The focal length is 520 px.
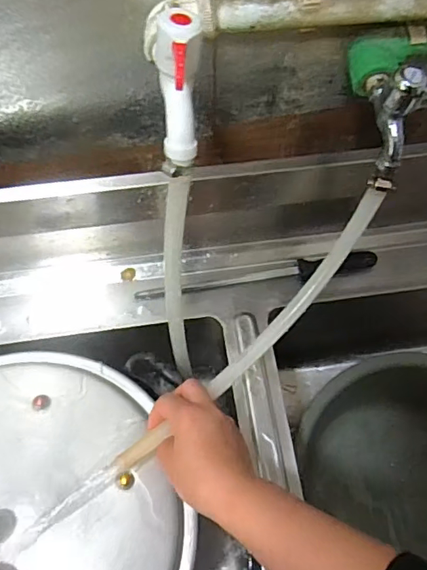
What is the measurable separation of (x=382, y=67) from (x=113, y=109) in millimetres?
249

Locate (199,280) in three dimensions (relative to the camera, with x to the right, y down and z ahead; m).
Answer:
(-0.016, -0.005, 0.590)

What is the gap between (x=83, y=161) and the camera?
0.558 meters

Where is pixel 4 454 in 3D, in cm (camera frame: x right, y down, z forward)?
(-19.2, 15.6, 47.9)

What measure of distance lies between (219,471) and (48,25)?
37.6 cm

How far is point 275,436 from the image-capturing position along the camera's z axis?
1.682 feet

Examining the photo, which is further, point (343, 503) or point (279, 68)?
point (343, 503)

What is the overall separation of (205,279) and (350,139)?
242 millimetres

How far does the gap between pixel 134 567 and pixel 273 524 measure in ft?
0.555

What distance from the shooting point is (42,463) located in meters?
0.474

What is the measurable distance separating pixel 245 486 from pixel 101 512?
16.0 cm

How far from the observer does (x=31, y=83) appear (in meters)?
0.460

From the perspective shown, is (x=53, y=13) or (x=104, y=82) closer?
(x=53, y=13)

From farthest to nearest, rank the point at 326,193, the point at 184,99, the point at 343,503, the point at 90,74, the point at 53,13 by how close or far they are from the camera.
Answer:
the point at 343,503 → the point at 326,193 → the point at 90,74 → the point at 53,13 → the point at 184,99

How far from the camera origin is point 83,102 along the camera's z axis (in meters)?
0.488

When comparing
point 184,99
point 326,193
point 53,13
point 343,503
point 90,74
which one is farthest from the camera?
point 343,503

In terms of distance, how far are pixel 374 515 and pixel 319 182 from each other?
1.495 ft

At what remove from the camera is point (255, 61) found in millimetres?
483

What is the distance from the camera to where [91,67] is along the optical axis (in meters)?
0.460

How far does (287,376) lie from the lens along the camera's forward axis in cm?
76.3

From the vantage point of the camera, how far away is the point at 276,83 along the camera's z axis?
1.691ft

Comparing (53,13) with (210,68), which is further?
(210,68)

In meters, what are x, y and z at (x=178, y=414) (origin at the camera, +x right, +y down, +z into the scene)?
(-0.030, 0.109, 0.435)
